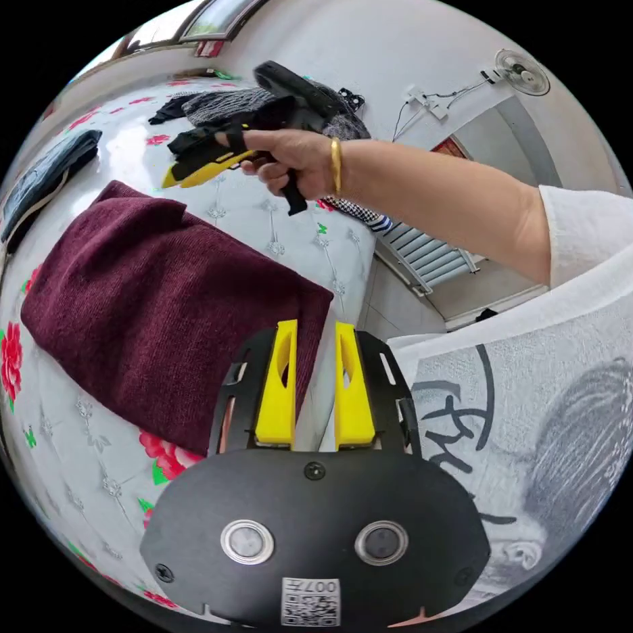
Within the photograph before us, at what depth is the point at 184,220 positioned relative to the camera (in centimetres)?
22.1

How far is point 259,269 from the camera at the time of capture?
0.838ft

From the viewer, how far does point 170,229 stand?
0.681 ft

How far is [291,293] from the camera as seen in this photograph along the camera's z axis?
27.9 cm

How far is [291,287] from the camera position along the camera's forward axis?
28.0cm

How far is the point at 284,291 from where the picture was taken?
27.3 centimetres

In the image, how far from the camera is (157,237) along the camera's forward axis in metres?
0.193

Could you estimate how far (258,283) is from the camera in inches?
10.00
